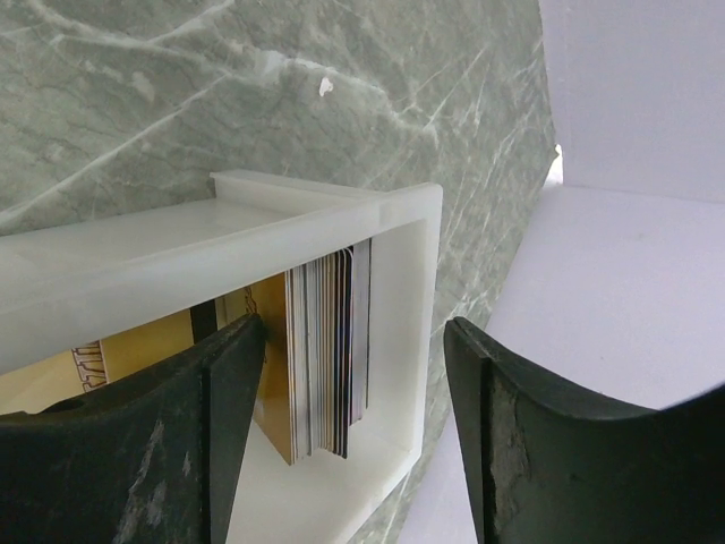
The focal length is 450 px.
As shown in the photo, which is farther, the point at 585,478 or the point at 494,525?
the point at 494,525

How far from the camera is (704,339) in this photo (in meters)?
0.437

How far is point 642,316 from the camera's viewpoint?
0.471m

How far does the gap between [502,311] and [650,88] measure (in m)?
0.270

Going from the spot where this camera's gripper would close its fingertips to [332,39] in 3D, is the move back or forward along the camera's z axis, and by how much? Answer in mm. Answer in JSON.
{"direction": "forward", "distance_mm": 53}

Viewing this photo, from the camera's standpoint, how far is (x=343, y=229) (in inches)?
4.63

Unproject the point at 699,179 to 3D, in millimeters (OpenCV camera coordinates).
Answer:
(361, -98, 484)

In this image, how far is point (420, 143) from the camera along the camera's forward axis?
0.935 ft

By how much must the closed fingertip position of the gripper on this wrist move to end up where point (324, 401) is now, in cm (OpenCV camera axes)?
(-1.3, 3.0, 0.7)

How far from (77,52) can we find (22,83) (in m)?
0.017

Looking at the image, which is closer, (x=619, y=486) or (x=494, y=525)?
(x=619, y=486)

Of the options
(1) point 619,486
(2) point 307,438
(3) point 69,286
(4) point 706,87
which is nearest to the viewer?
(1) point 619,486

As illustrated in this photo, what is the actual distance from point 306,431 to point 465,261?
0.261 meters

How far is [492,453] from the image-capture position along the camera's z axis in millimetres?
94

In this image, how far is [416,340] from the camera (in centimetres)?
15.9

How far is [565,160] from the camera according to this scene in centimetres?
56.1

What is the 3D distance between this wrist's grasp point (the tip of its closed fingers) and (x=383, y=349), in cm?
2.3

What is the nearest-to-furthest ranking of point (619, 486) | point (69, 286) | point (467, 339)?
point (619, 486), point (69, 286), point (467, 339)

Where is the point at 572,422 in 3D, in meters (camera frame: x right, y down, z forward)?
(0.026, 0.019, 0.056)

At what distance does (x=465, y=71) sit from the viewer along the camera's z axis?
1.016 ft

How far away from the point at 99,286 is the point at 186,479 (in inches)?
1.64

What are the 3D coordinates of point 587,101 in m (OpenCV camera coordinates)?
(0.232, -0.179, 0.473)

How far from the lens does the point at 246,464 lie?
6.56 inches

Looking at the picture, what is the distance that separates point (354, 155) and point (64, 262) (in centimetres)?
15.6

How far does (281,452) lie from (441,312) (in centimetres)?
23.1

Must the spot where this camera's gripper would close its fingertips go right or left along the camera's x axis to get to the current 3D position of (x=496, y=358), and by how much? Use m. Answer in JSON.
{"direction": "right", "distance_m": 0.031}

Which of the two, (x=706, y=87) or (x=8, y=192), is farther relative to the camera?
(x=706, y=87)
